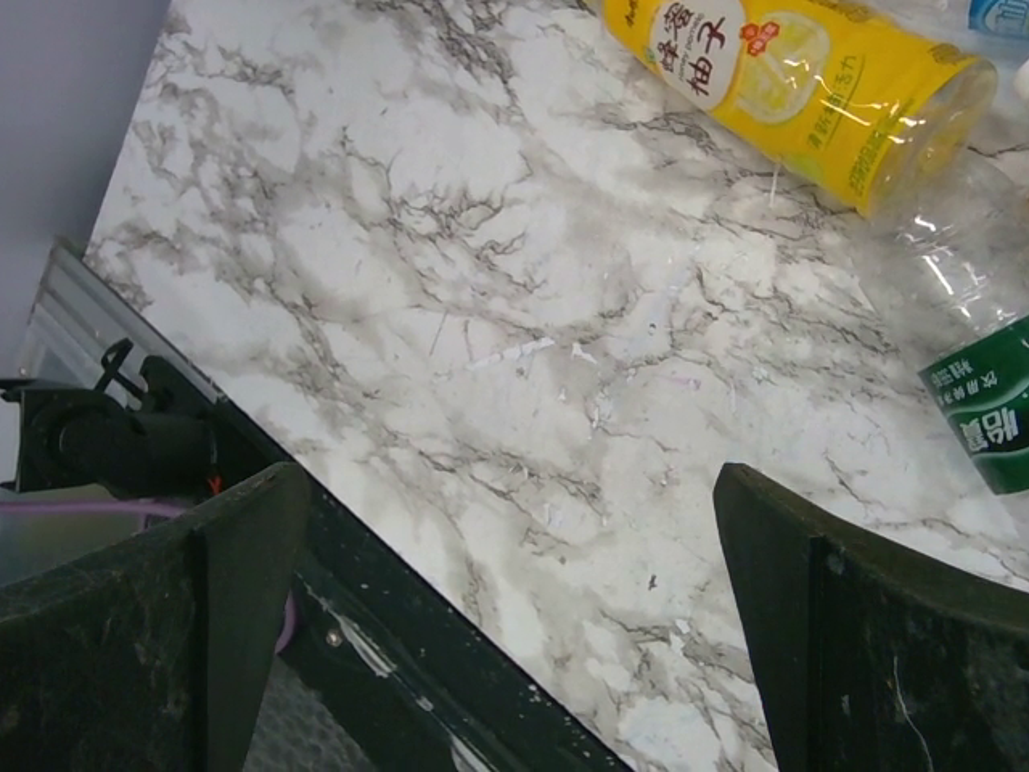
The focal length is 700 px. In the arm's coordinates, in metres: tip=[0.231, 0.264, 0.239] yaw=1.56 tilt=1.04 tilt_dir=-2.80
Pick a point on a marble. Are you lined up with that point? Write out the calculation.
Marble: pixel (492, 277)
Going straight down, the gripper lands at: (749, 453)
Offset right in the image ≈ -0.148 m
Offset up in the image ≈ 0.104 m
Image right, in the arm's axes = (cos(yaw), sin(yaw)) = (cos(1.56), sin(1.56)) = (0.011, 1.000)
Image up, in the arm's axes = (-sin(yaw), cos(yaw)) = (-1.000, 0.011)
Move = offset right × image right + offset up × image up = -0.148 × (0.011, 1.000) + 0.104 × (-1.000, 0.011) = (-0.106, -0.147) m
Target = tip + move = (0.231, 0.264) + (-0.106, -0.147) = (0.125, 0.117) m
Distance to move = √((-0.106)² + (-0.147)²) = 0.181 m
Lined up (within 0.02 m)? 0.181 ≥ 0.02, so no
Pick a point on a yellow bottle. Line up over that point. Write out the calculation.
Yellow bottle: pixel (852, 97)
Going straight down, the gripper lands at: (749, 453)
Offset right in the image ≈ 0.059 m
Offset up in the image ≈ 0.136 m
Image right, in the arm's axes = (cos(yaw), sin(yaw)) = (cos(1.56), sin(1.56)) = (0.011, 1.000)
Image up, in the arm's axes = (-sin(yaw), cos(yaw)) = (-1.000, 0.011)
Move = offset right × image right + offset up × image up = 0.059 × (0.011, 1.000) + 0.136 × (-1.000, 0.011) = (-0.135, 0.060) m
Target = tip + move = (0.231, 0.264) + (-0.135, 0.060) = (0.096, 0.324) m
Distance to move = √((-0.135)² + 0.060²) = 0.148 m
Lined up already (within 0.02 m)? 0.148 ≥ 0.02, so no
